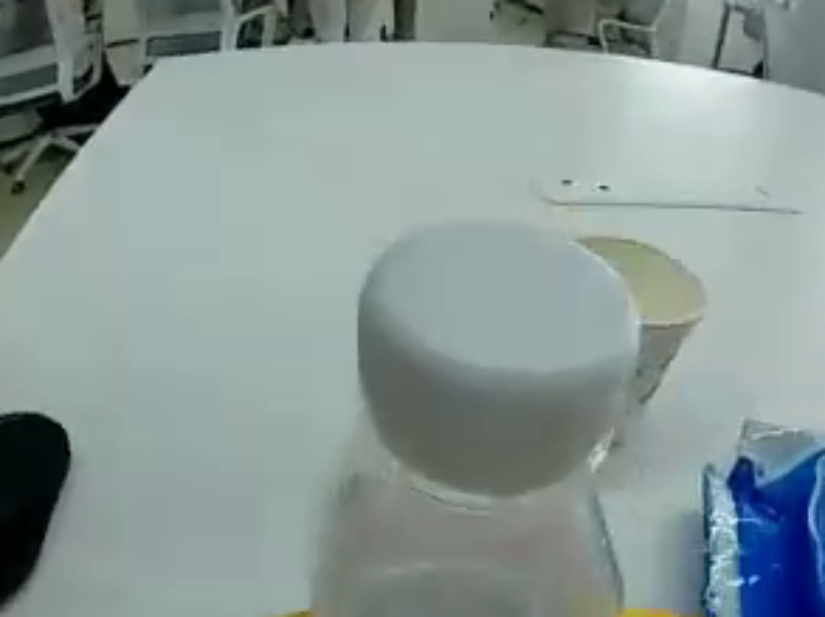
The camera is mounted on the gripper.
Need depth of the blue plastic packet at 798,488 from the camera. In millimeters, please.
219 millimeters

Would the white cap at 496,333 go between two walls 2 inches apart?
Yes

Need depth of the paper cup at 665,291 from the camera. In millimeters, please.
248 millimeters

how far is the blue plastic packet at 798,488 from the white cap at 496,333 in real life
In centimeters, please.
22.0 centimeters

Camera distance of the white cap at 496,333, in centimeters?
5.8 centimeters

